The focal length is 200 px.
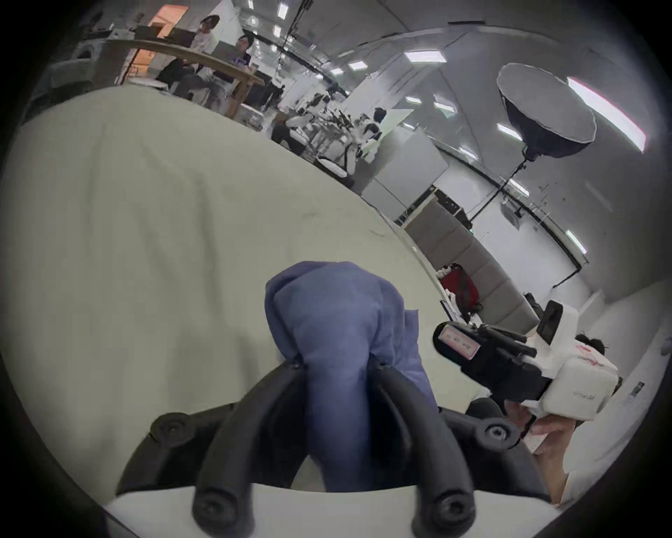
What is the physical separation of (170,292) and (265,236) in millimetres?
169

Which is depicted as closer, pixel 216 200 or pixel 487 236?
pixel 216 200

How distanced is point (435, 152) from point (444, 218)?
2.518m

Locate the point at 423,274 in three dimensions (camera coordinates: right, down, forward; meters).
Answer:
(0.402, 0.022, 0.868)

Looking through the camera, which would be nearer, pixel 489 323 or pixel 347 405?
pixel 347 405

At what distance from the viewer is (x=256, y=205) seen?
0.323m

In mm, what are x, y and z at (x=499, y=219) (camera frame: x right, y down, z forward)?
(5382, -1674, 5040)

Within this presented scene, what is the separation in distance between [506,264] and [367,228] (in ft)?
21.066

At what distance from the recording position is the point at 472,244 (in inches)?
41.72

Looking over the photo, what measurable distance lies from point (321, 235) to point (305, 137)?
372.6 cm

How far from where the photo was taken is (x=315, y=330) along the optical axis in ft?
0.317

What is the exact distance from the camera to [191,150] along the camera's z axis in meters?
0.293

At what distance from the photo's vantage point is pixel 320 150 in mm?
3438

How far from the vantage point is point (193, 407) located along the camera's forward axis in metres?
0.094

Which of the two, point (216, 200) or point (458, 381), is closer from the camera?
point (216, 200)

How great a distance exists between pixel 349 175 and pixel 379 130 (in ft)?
2.800

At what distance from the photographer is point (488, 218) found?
5.294 m

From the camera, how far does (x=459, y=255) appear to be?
110.9 cm

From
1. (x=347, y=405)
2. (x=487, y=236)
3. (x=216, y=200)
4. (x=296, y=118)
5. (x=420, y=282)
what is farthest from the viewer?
(x=487, y=236)

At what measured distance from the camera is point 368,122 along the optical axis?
239.9 centimetres

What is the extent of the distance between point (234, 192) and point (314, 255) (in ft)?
0.601

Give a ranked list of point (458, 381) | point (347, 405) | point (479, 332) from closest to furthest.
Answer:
point (347, 405), point (479, 332), point (458, 381)

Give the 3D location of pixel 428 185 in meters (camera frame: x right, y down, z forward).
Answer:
(1.742, -1.598, 3.300)
